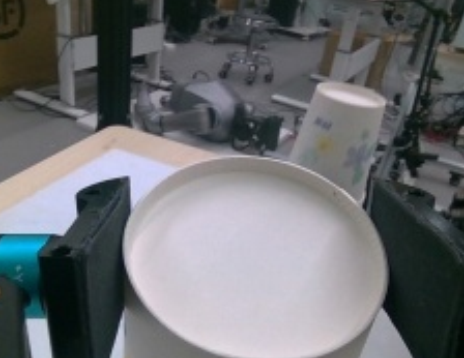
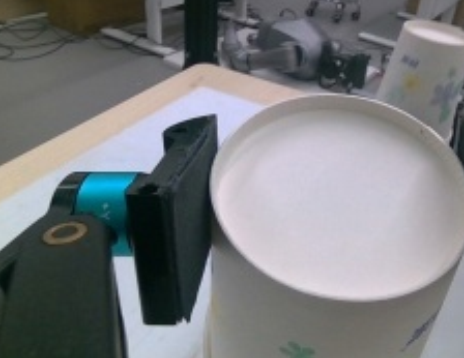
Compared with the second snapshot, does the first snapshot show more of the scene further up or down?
up

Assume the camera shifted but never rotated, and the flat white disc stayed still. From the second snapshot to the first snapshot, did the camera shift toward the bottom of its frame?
no

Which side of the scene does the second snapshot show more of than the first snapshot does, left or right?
left

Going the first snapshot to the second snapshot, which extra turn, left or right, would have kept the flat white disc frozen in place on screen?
right

